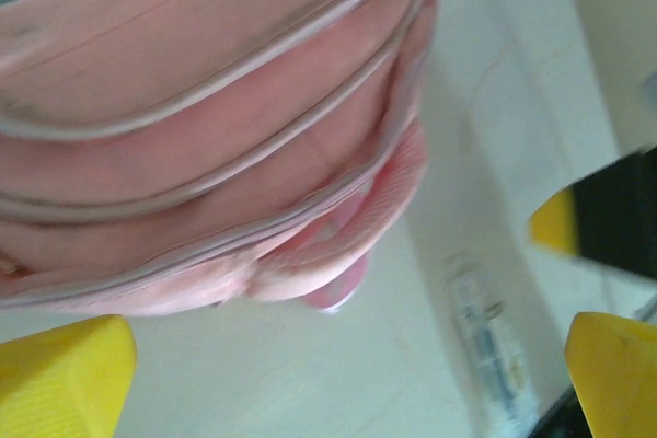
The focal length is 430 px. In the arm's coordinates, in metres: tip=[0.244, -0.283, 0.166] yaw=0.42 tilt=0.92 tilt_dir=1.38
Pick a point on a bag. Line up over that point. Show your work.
Bag: pixel (206, 73)
Where the gripper would land: (165, 313)
Offset right in the picture ≈ -0.014 m, ignoring height (the point only appears right of the landing spot because of the viewpoint)
Offset up in the picture ≈ 0.091 m
Picture right, in the arm's axes = (cos(yaw), sin(yaw)) = (cos(0.42), sin(0.42)) = (0.913, 0.408)
Picture up, in the arm's axes = (-sin(yaw), cos(yaw)) = (-0.408, 0.913)
Move = offset right × picture right + offset up × picture up = -0.014 × (0.913, 0.408) + 0.091 × (-0.408, 0.913) = (-0.050, 0.077) m
New position = tip + move = (0.244, -0.283) + (-0.050, 0.077) = (0.194, -0.206) m
Distance to move = √((-0.050)² + 0.077²) = 0.092 m
Lined up to begin with (within 0.02 m)? 0.092 ≥ 0.02, so no
